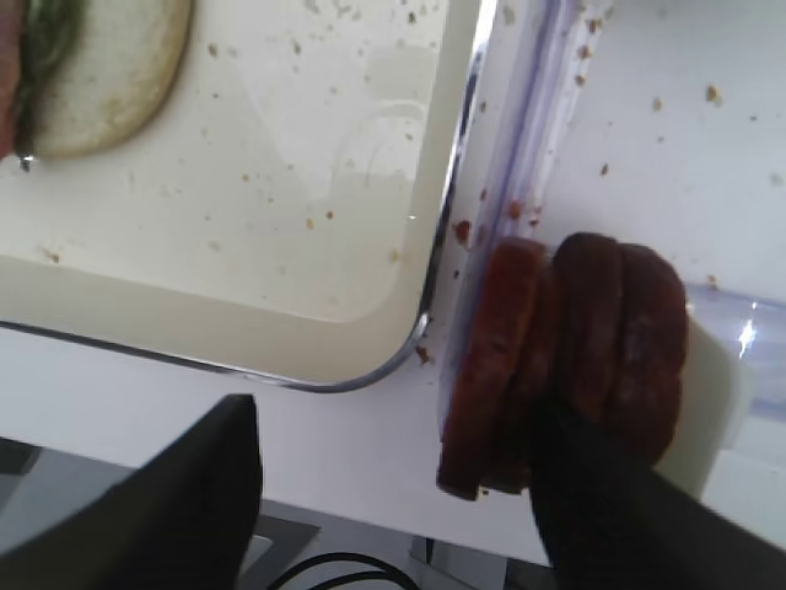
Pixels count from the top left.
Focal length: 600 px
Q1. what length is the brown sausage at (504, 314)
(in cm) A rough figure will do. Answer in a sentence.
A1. In real life, the brown sausage at (504, 314) is about 5 cm long.

